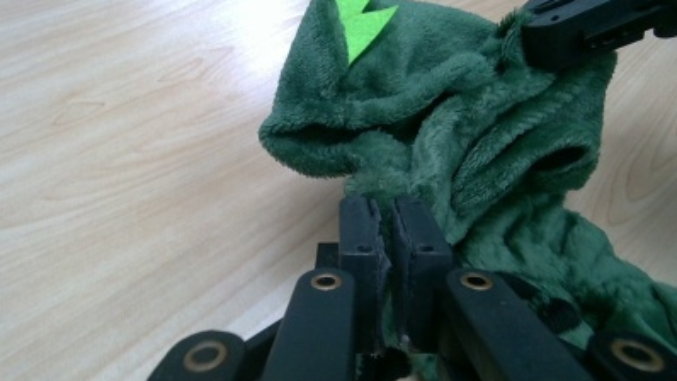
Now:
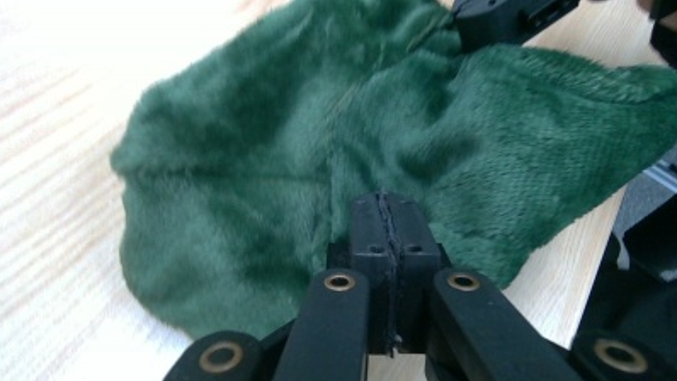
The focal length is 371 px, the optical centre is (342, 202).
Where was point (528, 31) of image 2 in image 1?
moved
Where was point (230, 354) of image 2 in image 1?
on the gripper
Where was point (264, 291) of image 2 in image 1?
out of view
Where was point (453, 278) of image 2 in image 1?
on the gripper
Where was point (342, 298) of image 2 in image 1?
on the gripper
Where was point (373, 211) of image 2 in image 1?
on the gripper
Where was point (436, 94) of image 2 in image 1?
moved
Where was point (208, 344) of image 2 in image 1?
on the gripper
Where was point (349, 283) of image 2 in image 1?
on the gripper
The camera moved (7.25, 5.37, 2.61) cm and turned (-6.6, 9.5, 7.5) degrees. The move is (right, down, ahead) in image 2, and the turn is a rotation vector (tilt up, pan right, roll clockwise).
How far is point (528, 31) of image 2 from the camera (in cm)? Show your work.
Same point in image 1: it moved, so can't triangulate
Estimated depth ≈ 12.0 cm
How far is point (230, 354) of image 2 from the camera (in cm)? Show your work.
Same point in image 1: it moves with the camera, so can't triangulate
Estimated depth ≈ 5.8 cm
